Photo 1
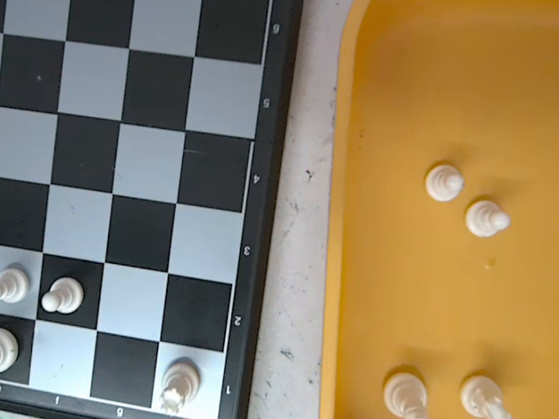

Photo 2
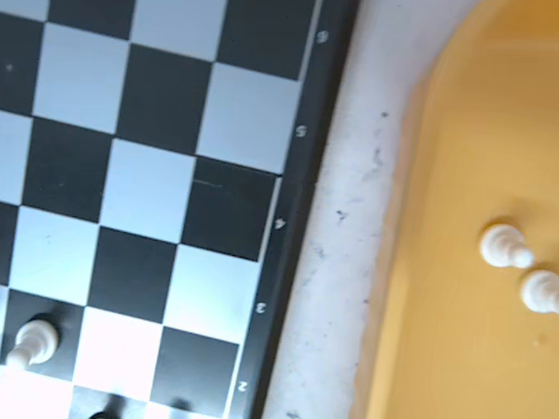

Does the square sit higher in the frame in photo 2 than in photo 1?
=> yes
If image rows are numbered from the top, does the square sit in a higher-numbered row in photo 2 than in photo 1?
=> no
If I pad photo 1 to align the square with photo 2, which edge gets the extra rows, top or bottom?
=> bottom
